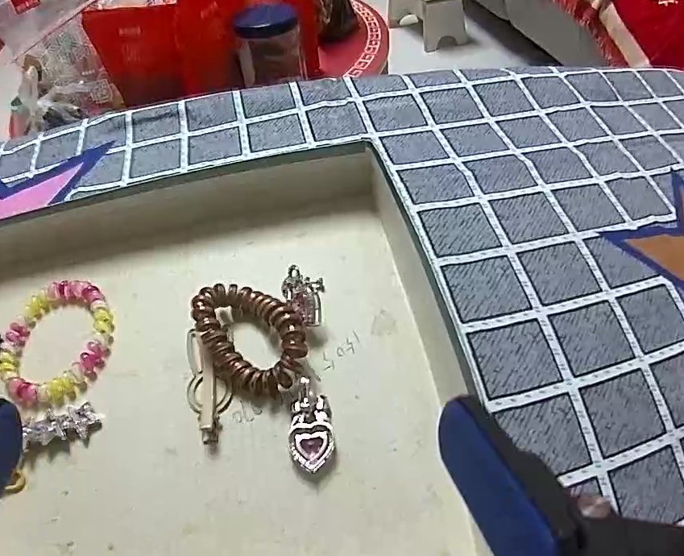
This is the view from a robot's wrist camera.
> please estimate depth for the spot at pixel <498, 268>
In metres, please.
0.239
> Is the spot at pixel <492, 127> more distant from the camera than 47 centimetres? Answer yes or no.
no
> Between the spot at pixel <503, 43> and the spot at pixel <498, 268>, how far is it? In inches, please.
61.6
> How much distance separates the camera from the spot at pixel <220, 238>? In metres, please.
0.256
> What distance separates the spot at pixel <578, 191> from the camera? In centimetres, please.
27.1
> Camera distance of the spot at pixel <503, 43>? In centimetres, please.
150.2
